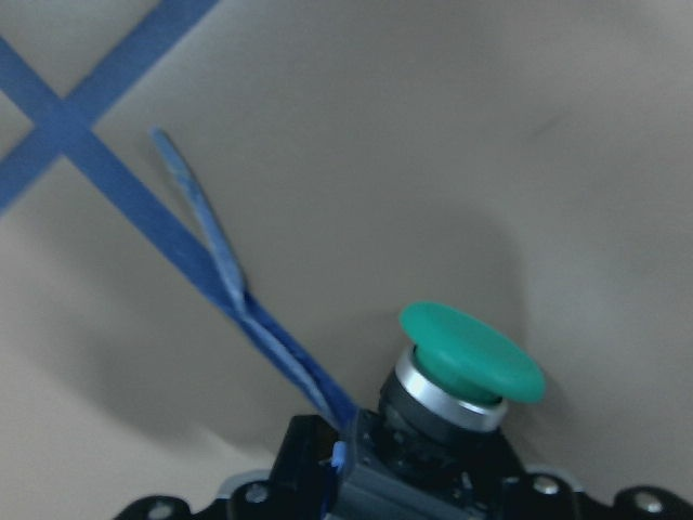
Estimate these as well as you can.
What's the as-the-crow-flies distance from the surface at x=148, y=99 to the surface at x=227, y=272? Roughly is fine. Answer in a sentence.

I get 51 millimeters.

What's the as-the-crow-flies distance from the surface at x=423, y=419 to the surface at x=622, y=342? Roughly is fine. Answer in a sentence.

I get 71 millimeters.

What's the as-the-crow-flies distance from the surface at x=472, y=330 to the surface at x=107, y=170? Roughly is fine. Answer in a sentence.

I get 109 millimeters.

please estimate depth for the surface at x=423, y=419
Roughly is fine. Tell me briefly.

About 125 millimeters.

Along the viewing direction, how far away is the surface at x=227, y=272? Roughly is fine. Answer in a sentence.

It's 142 millimeters away.

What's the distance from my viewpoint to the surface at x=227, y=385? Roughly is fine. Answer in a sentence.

It's roughly 150 millimeters from the lens.

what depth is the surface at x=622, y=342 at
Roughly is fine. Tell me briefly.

Roughly 152 millimeters.

